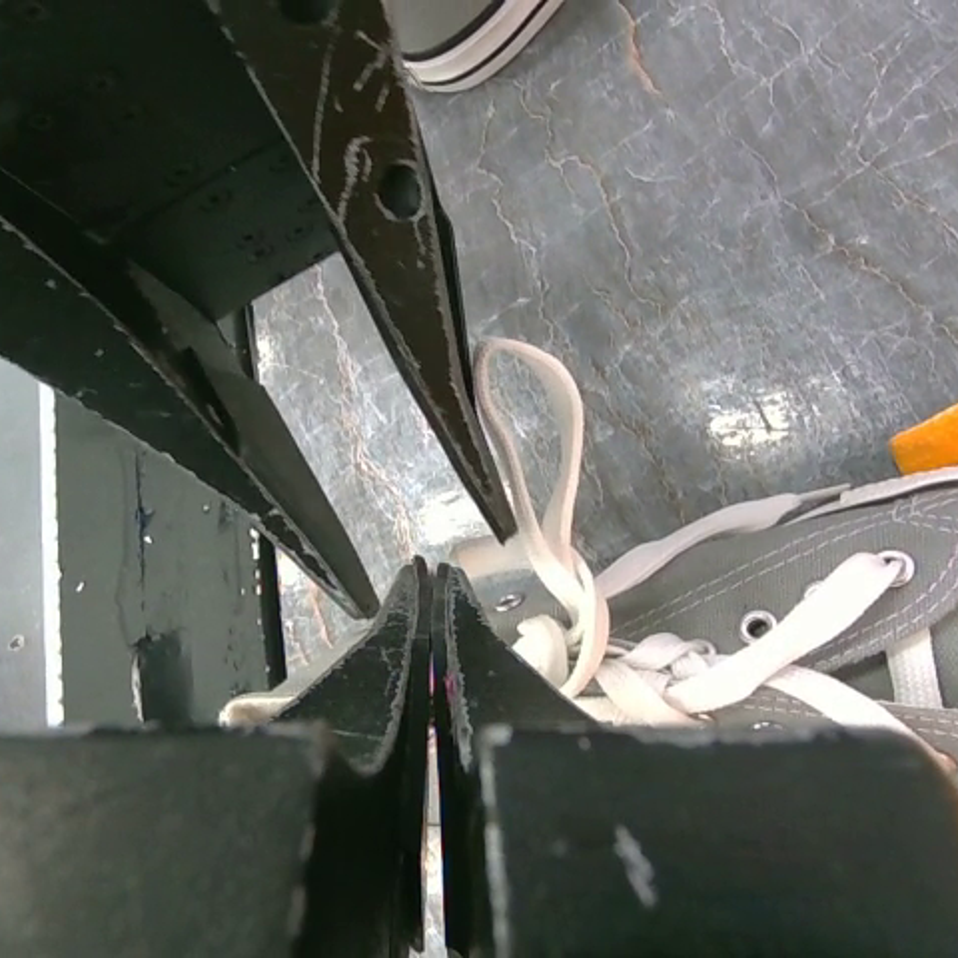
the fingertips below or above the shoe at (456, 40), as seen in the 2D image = Below
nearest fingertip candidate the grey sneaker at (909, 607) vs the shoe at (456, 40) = The grey sneaker
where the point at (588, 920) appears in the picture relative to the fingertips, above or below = Below
